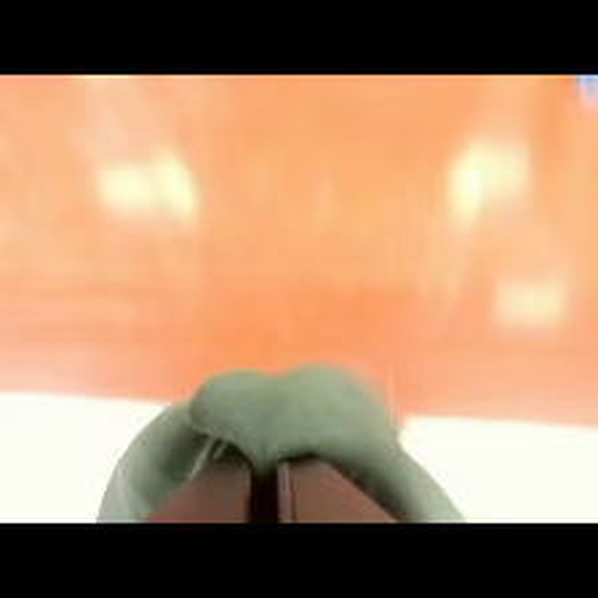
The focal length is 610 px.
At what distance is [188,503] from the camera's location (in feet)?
0.464

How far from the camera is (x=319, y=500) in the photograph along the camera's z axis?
0.143 meters

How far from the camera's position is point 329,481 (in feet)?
0.511

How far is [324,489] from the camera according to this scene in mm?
149

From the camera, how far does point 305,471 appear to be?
16.4cm
